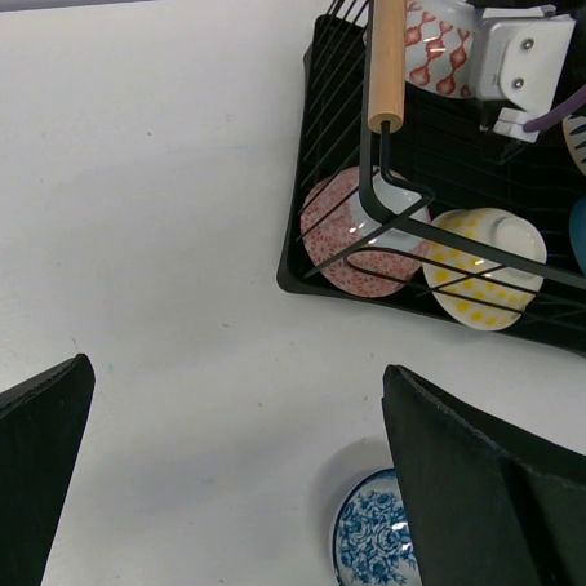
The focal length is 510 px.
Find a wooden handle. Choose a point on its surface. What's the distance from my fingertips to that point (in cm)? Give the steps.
Where the fingertips would meet: at (236, 373), depth ≈ 14.9 cm
Wooden handle: at (385, 103), depth ≈ 26.2 cm
Forward = object depth - fingertip depth = 26.2 - 14.9 = 11.3 cm
Right of the fingertips ≈ 7.3 cm
Down from the fingertips ≈ -12.7 cm
Total distance = √(forward² + right² + down²) = √(11.3² + 7.3² + (-12.7)²) = 18.5 cm
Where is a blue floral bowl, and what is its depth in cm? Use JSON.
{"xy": [374, 560], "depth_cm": 42.7}
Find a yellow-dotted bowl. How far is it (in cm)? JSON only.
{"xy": [492, 226], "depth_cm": 42.9}
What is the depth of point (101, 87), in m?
0.471
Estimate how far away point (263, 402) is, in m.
0.444
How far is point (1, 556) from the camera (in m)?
0.098
